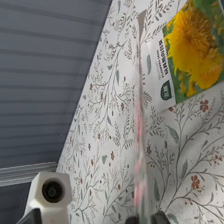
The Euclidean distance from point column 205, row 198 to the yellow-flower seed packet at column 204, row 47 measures 17.0 cm.
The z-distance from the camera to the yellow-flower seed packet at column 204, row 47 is 27.2 cm.
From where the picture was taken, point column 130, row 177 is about 44.7 cm away.
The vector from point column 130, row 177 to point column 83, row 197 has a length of 29.0 cm.
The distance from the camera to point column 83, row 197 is 69.3 cm.
